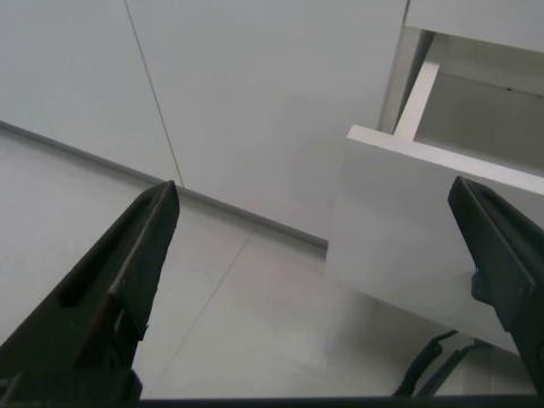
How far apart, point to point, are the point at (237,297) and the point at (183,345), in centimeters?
14.3 cm
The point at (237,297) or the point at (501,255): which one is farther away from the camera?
the point at (237,297)
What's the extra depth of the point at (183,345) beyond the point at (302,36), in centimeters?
27.6 cm
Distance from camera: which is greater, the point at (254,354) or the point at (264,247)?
the point at (264,247)
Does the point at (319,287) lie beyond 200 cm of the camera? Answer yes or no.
no
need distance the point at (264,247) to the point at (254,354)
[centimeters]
24.3 cm
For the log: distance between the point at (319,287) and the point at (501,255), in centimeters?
72.7 cm
